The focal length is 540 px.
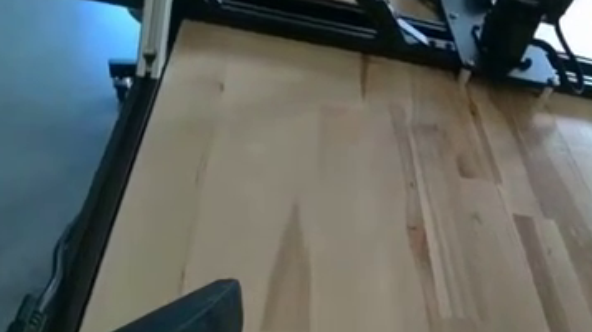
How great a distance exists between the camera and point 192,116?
487mm

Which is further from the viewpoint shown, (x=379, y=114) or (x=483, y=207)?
(x=379, y=114)

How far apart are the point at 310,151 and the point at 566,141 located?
0.297m

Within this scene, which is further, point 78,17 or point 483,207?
point 78,17

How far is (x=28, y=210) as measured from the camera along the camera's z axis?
1.405 m

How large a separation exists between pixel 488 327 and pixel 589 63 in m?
0.461

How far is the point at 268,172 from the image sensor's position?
450 millimetres

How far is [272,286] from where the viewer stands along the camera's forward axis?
14.56 inches

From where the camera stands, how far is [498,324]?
14.49 inches

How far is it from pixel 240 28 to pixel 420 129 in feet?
0.735

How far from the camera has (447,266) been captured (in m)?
0.403

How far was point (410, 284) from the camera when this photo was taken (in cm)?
38.5

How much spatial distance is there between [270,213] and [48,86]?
1522mm

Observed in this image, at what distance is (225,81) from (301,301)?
0.247 m

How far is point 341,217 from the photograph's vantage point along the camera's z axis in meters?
0.426

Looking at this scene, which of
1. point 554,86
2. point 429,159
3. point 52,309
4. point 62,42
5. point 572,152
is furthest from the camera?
point 62,42

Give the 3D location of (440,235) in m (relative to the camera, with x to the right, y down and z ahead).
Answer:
(0.120, 0.057, 0.426)

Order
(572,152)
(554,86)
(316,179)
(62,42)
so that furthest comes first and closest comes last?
1. (62,42)
2. (554,86)
3. (572,152)
4. (316,179)

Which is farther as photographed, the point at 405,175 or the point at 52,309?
the point at 405,175

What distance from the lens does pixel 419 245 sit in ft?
1.362

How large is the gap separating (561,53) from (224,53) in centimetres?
41.4

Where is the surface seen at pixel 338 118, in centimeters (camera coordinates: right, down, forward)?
(4.2, -4.5, 52.0)

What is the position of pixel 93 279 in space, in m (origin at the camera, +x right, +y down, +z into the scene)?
(-0.125, 0.073, 0.359)
